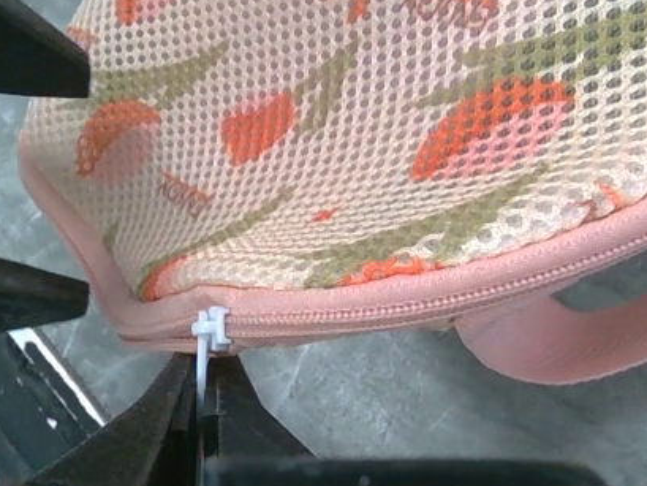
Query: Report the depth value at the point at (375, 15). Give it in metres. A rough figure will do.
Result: 0.15
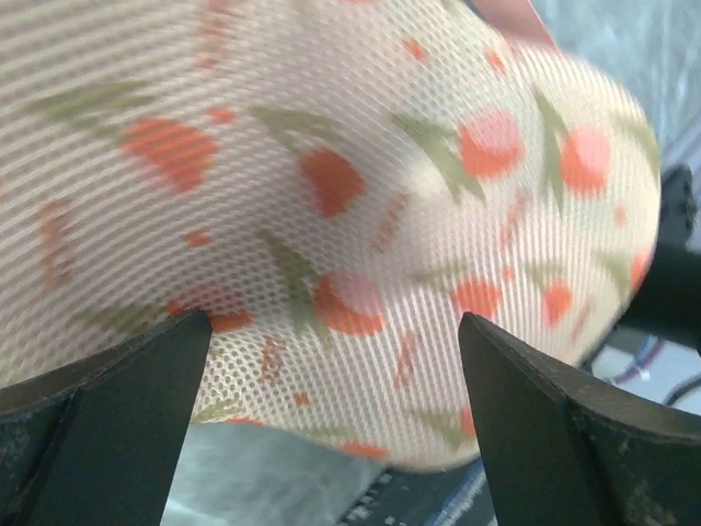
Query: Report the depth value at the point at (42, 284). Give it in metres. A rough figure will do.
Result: 0.11
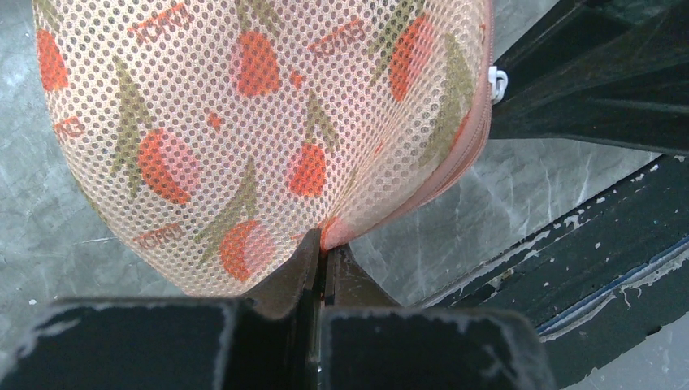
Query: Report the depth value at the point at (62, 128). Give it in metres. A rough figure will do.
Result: 0.13
